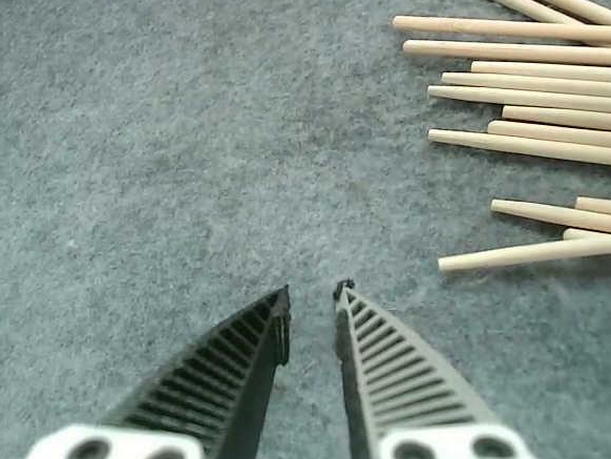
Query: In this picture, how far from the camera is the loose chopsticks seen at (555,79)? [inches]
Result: 6.7 inches
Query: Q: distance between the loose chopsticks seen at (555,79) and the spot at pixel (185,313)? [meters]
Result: 0.164 meters
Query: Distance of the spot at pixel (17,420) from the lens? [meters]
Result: 0.196 meters
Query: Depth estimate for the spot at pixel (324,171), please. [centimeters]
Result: 19.3 centimeters
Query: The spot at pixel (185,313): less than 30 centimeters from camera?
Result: Yep
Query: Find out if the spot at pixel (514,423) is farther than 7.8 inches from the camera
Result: Nope
